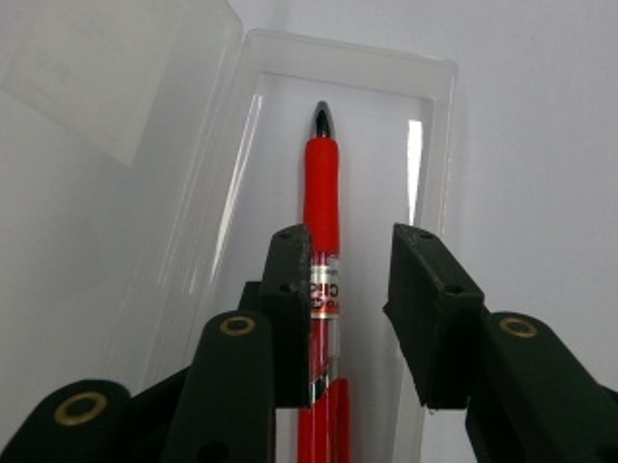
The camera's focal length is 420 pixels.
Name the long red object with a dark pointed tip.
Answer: A pen
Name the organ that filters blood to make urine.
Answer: The kidney
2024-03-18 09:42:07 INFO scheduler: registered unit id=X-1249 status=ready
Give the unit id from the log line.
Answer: X-1249
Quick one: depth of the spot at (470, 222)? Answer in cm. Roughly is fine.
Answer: 14cm
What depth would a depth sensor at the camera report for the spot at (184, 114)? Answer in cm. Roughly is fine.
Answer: 16cm
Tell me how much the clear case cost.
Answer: The photo can't show what the case cost.
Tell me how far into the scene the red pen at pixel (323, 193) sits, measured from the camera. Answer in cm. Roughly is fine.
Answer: 13cm
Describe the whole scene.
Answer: A red pen with a dark tip lies in a clear plastic case with its lid open, on a pale surface. Two black gripper fingers reach in from the bottom of the view, on either side of the pen.
